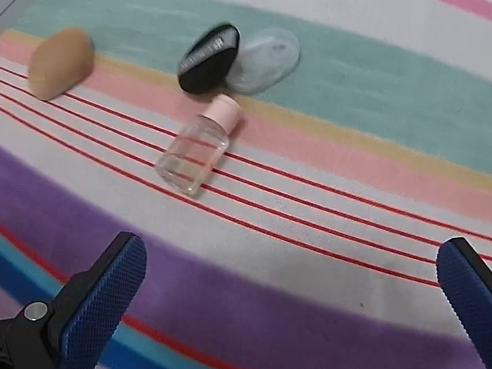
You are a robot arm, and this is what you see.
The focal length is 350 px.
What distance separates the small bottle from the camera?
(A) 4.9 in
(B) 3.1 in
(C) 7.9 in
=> (C) 7.9 in
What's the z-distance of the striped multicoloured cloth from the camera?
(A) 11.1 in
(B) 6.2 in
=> (B) 6.2 in
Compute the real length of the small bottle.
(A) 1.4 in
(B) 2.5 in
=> (B) 2.5 in
